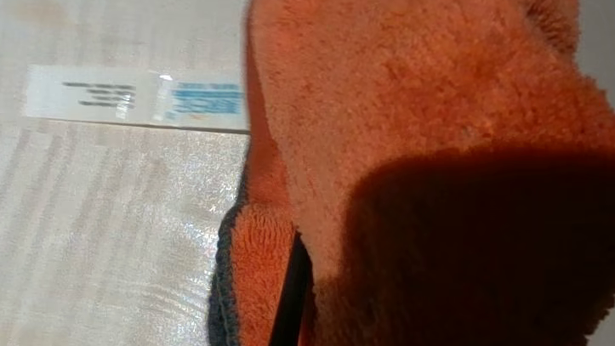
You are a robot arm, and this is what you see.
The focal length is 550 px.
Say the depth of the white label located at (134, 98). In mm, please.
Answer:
206mm
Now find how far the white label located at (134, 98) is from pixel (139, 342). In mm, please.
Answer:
88mm
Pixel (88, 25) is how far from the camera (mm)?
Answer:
215mm
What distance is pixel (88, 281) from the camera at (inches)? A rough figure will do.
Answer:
8in
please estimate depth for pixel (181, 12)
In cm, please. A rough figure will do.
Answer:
21cm
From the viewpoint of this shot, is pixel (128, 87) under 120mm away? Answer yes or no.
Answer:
No
